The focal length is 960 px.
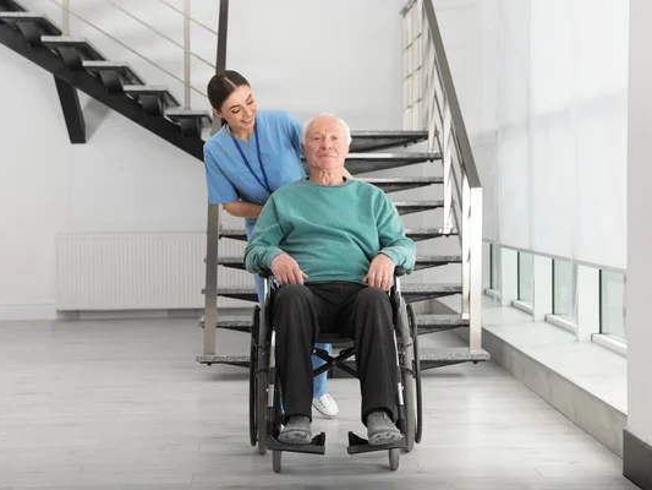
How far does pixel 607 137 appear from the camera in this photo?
139 inches

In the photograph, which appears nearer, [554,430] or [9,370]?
[554,430]

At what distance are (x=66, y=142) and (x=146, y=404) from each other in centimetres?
329

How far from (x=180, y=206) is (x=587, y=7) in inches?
144

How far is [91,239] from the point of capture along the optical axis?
258 inches

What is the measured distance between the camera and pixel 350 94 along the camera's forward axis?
22.2 feet

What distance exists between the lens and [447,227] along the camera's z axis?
4519 millimetres

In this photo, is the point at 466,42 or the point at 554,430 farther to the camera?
the point at 466,42

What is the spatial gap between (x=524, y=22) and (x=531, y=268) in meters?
1.43

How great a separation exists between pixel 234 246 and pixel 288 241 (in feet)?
12.3

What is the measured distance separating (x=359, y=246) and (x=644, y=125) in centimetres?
89

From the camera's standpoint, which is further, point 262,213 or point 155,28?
point 155,28

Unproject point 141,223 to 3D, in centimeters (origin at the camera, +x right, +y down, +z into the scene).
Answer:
(-128, -15, 669)

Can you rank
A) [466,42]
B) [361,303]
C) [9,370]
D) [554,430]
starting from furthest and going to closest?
[466,42] > [9,370] > [554,430] > [361,303]

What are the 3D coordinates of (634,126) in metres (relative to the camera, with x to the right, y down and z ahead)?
(0.84, -0.32, 2.62)

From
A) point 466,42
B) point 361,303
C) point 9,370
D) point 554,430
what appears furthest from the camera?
point 466,42

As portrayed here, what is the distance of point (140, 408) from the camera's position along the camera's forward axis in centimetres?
373

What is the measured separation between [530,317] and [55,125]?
350 cm

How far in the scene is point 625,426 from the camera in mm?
2815

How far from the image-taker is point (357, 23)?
6.77m

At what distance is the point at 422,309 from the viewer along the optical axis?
261 inches

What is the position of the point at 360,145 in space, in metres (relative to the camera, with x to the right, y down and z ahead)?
(0.20, -0.58, 5.60)

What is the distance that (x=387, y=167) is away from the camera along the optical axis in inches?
208
